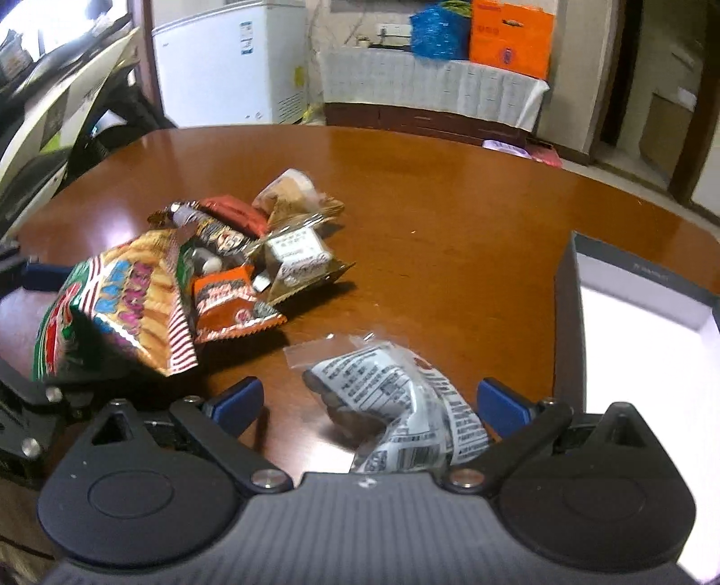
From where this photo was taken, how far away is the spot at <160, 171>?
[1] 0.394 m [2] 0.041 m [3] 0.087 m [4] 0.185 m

1

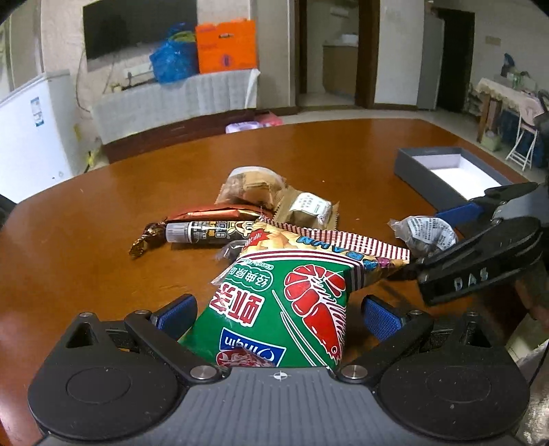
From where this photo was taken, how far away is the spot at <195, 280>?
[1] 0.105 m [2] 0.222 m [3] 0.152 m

2

